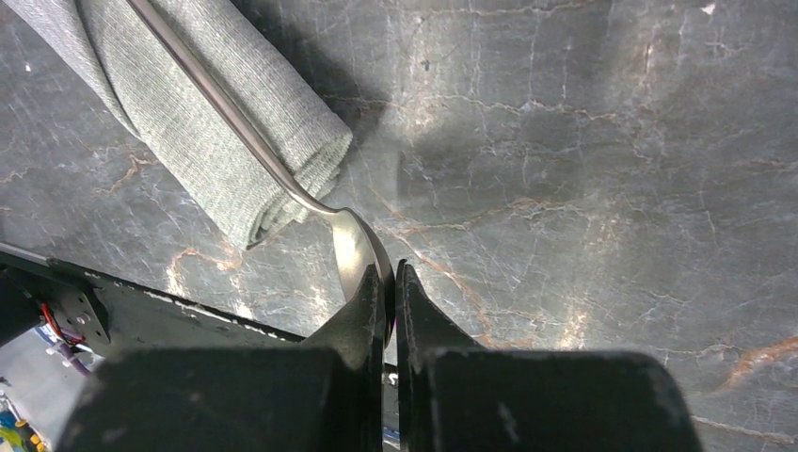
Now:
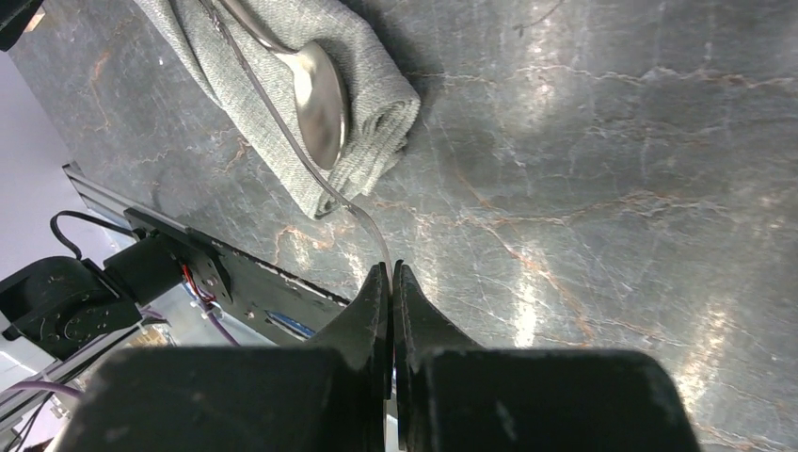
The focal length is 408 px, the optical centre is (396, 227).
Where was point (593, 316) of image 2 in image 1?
[491, 308]
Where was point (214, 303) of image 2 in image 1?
[81, 347]
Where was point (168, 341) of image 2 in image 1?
[5, 406]
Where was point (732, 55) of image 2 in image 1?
[579, 95]
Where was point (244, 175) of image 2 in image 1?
[135, 195]
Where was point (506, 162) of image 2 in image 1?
[415, 176]
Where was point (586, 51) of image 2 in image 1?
[479, 85]
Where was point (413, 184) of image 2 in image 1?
[328, 198]
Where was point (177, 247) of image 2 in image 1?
[34, 282]
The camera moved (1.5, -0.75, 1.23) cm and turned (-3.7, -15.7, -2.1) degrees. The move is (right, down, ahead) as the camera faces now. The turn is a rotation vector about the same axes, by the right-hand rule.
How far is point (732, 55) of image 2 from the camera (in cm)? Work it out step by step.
In image 1: (579, 95)
Lens distortion: small
Without the rotation = (579, 95) rotated by (3.7, 15.7, 2.1) degrees = (751, 47)
Parallax in x = 751 - 732 = 19 px
Pixels from centre = 751 - 396 = 355 px
Depth = (focal length × move right - pixels from centre × move ahead) / parallax = (408 × 1.5 - 355 × 1.23) / 19 = (612 - 436.65) / 19 = 175.35 / 19 = 9.2 cm
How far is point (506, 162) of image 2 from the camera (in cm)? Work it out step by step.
In image 1: (415, 176)
Lens distortion: small
Without the rotation = (415, 176) rotated by (3.7, 15.7, 2.1) degrees = (535, 148)
Parallax in x = 535 - 506 = 29 px
Pixels from centre = 535 - 396 = 139 px
Depth = (focal length × move right - pixels from centre × move ahead) / parallax = (408 × 1.5 - 139 × 1.23) / 29 = (612 - 170.97) / 29 = 441.03 / 29 = 15.2 cm
